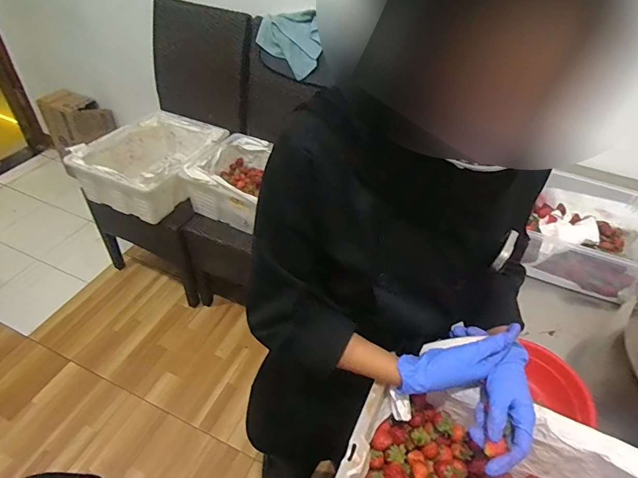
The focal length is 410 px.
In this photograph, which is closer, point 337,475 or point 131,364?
point 337,475

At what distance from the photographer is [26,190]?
195.0 centimetres

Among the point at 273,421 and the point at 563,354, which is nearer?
the point at 273,421

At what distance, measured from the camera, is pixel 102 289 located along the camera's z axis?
5.399 feet

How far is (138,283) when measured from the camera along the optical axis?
1697mm

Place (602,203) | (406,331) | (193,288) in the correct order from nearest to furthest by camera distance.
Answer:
(406,331), (602,203), (193,288)

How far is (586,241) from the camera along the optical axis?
3.001ft

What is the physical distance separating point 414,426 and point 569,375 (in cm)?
31.4

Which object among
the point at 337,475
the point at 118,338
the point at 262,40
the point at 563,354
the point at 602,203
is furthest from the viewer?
the point at 118,338

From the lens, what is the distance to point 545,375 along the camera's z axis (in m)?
0.696

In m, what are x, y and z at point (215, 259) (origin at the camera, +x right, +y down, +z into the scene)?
(-0.397, 0.079, 1.575)

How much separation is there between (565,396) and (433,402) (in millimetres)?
253

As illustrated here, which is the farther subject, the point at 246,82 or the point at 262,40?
the point at 246,82

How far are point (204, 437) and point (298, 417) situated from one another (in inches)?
28.68

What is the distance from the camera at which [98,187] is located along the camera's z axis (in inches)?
52.22

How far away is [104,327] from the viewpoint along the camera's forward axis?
1.525m

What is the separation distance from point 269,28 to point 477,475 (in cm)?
134.3

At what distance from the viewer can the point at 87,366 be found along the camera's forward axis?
142.8 cm

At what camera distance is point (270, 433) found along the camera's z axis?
783 mm

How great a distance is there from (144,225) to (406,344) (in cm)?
112.4

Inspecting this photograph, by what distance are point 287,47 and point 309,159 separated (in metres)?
1.053

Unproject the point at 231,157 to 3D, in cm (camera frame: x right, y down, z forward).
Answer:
(-32.0, -30.1, 150.3)

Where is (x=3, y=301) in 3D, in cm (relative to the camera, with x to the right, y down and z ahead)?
(-124.8, 24.9, 162.3)
